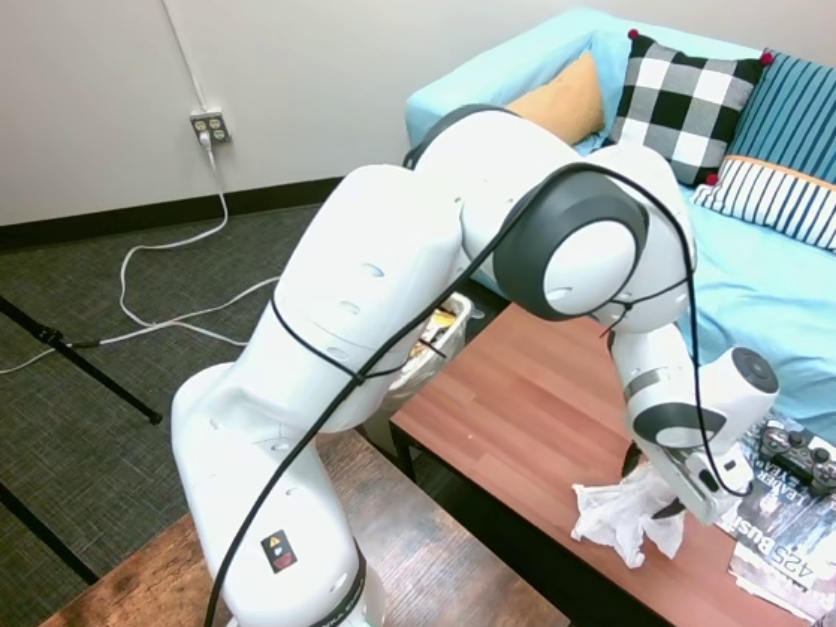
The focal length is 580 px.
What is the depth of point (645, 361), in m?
0.719
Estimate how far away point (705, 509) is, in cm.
80.3
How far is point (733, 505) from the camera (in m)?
0.782
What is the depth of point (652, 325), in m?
0.531
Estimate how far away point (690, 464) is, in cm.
77.9
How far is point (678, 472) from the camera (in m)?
0.832
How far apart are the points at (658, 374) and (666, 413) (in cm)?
4.9
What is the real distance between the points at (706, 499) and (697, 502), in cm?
1.7
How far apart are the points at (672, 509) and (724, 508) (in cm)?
11.2
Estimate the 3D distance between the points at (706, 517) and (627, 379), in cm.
24.5
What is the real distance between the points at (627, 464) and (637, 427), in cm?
26.4
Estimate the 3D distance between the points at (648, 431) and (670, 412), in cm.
3.9
